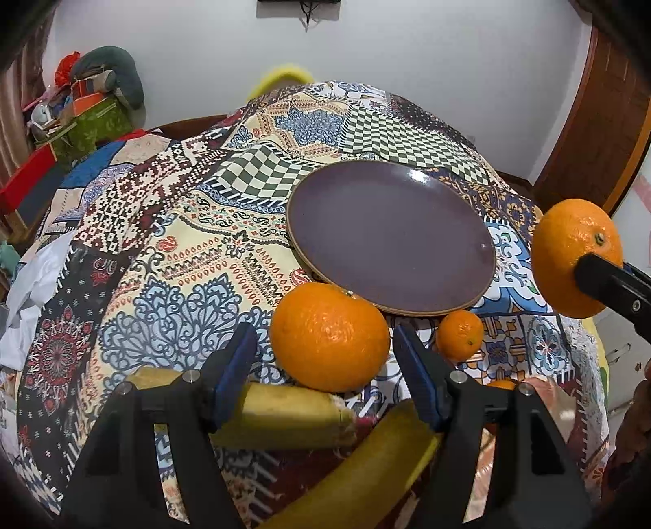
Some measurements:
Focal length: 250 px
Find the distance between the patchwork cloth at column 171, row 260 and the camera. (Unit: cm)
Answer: Approximately 16.0 centimeters
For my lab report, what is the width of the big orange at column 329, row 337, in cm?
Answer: Approximately 5.8 centimeters
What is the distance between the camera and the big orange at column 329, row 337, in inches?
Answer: Approximately 4.1 inches
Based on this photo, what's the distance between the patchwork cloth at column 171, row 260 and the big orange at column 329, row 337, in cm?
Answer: Approximately 13.3 centimeters
